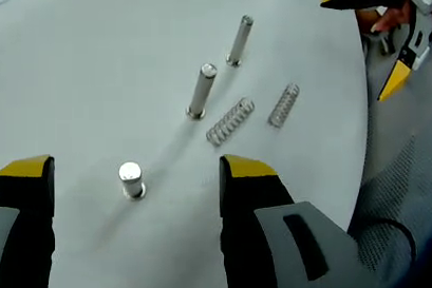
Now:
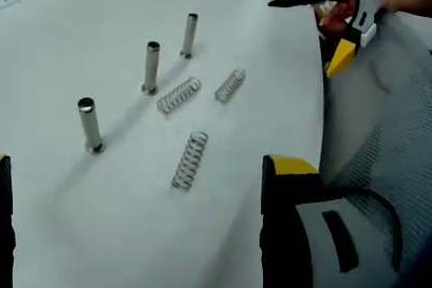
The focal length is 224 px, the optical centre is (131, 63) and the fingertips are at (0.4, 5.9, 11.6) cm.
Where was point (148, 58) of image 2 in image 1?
[199, 84]
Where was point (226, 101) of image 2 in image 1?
[280, 126]
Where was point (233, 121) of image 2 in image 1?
[288, 153]
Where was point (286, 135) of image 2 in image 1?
[334, 166]
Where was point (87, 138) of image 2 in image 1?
[126, 186]
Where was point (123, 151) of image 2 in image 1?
[168, 196]
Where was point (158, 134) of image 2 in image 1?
[209, 172]
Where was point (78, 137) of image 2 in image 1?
[116, 179]
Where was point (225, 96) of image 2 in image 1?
[279, 120]
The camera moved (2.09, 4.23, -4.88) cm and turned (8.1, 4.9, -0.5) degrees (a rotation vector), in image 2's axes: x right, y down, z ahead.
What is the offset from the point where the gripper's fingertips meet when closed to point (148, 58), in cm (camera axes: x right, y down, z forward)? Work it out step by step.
In image 1: (199, 84)
Lens distortion: small
Corrected for the turn = (199, 84) rotated by (-8.1, -4.9, 0.5) degrees = (180, 116)
Disparity in y = 116 - 58 = 58 px
Pixels from centre = 116 - 63 = 53 px
Depth = (focal length * move down - pixels from centre * move ahead) / disparity = (224 * 4.23 - 53 * (-4.88)) / 58 = (947.52 - (-258.64)) / 58 = 1206.16 / 58 = 20.8 cm
Right of the camera = (x - centre x) * depth / focal length = (148 - 131) * 20.8 / 224 = 1.6 cm
Down from the camera = (y - centre y) * depth / focal length = (58 - 63) * 20.8 / 224 = -0.5 cm
From the fingertips = (right, down, depth) - fingertips = (1.6, -0.5, 20.8) - (0.4, 5.9, 11.6) = (1.2, -6.4, 9.2) cm
Would closing now pinch that exact spot? no
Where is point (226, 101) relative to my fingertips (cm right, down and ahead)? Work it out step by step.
In image 1: (280, 126)
Lens distortion: too large to triangulate
Depth by eye: about 22.0 cm
Right of the camera: about 10.1 cm
Down from the camera: about 4.1 cm
From the fingertips = (right, down, depth) - fingertips = (10.1, 4.1, 22.0) - (0.4, 5.9, 11.6) = (9.7, -1.8, 10.4) cm
Would closing now pinch that exact spot? no
